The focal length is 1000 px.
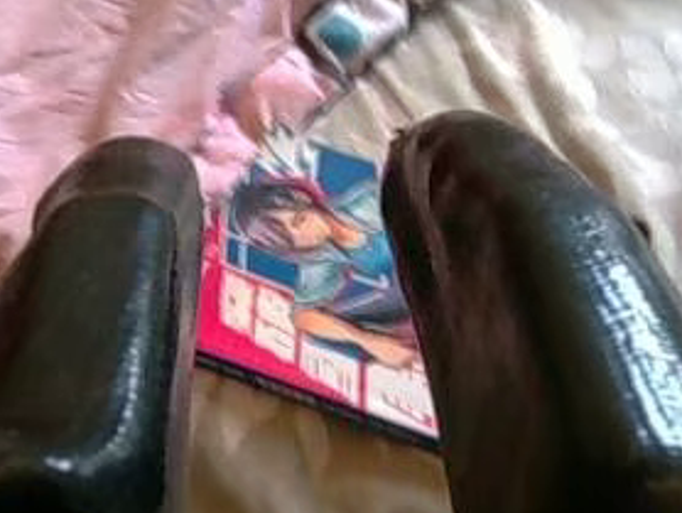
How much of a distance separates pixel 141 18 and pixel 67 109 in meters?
0.077

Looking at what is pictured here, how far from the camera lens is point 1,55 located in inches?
22.71

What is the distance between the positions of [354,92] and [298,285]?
0.165 m

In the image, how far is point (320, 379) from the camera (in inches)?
18.58

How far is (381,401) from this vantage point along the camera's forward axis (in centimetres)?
46.4

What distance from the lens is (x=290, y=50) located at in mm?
620

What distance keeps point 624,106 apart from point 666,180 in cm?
6.5

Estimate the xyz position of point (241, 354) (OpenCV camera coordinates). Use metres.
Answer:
(-0.049, 0.049, 0.481)

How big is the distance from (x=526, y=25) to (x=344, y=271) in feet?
0.812

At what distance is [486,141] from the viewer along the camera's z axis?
0.091 meters

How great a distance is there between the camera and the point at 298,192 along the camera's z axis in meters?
0.549

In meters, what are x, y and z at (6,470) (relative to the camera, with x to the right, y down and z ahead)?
(-0.025, 0.016, 0.070)

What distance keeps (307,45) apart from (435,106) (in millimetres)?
88

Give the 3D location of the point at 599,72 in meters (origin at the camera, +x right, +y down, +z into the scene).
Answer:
(0.162, -0.114, 0.639)

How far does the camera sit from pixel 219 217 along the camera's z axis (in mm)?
534

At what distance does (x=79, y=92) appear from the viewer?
576 millimetres

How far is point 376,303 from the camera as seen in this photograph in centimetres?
50.2

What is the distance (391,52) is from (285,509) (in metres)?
0.318
